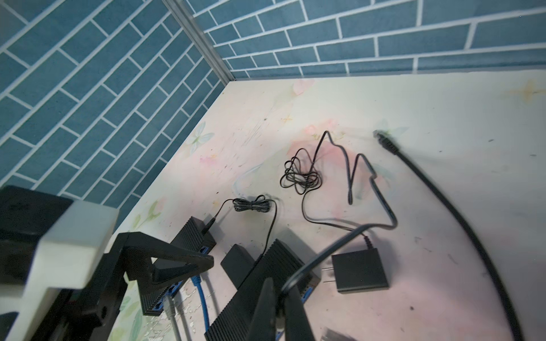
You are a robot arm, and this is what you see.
[request] What's the spatial distance between pixel 405,50 and pixel 330,96 (mm)?
[reply] About 134 mm.
[request] What's the spatial distance between pixel 368,82 and pixel 121,184 (mm)?
[reply] About 671 mm.
[request] What's the spatial distance between pixel 407,270 and pixel 504,145 (mm)?
[reply] About 172 mm.
[request] Is pixel 121,184 in excess of 790 mm from the lens?
[reply] nope
[request] How far from the camera would you say pixel 504,145 is (mm)?
[reply] 213 mm, roughly.
[request] From this vantage point, how far off is pixel 368,82 (mm)?
[reply] It's about 353 mm away.
[request] Quick one: depth of pixel 270,237 (mm)?
[reply] About 291 mm.
[request] What's the range from the camera to pixel 330,96 (mm)?
[reply] 382 mm from the camera.
